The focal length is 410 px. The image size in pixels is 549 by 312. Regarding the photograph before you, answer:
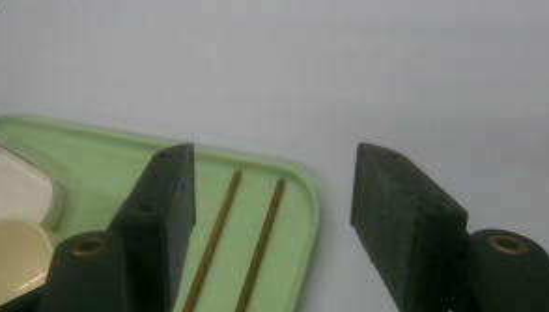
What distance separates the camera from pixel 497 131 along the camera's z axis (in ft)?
0.777

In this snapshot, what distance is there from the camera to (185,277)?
0.263 meters

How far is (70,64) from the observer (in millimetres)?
418

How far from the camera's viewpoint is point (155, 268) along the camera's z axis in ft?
0.236

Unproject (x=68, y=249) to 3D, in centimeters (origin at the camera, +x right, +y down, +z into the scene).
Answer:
(-3.5, 1.6, 6.6)

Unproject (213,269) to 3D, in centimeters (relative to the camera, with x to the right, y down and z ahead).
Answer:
(-3.9, 7.3, 25.8)

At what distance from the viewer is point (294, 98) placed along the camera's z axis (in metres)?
0.296

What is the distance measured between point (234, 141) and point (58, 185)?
0.553 ft

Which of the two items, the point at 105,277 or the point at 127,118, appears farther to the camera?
the point at 127,118

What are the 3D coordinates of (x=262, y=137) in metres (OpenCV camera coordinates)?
(-0.009, -0.013, 0.292)

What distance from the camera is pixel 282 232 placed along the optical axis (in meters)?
0.252

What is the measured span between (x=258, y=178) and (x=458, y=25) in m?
0.164

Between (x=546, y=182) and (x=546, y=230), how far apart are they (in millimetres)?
25

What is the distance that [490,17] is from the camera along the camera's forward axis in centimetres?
26.7

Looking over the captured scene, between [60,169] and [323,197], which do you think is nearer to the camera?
[323,197]

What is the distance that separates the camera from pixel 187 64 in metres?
0.352

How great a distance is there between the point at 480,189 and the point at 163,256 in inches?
7.98

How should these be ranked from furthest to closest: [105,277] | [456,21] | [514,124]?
[456,21] > [514,124] > [105,277]

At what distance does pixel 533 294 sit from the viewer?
6.2 cm

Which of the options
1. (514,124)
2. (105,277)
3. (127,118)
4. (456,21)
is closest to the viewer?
(105,277)

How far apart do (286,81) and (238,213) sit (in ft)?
0.348

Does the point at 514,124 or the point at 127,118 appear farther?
the point at 127,118

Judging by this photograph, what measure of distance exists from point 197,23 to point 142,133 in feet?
0.386
